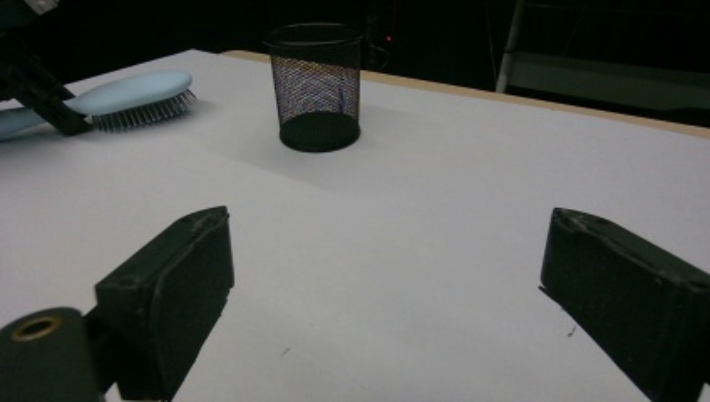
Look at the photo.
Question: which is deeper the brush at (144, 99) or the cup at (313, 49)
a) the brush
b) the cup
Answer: a

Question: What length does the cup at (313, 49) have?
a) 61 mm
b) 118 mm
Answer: b

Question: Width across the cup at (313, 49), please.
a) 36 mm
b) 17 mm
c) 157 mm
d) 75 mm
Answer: d

